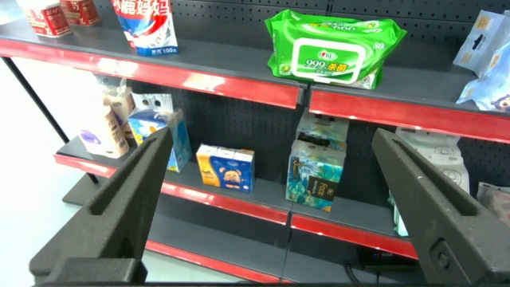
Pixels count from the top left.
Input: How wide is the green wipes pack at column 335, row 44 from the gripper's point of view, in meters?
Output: 0.109
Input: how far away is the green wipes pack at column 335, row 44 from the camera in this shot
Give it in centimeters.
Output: 41.9
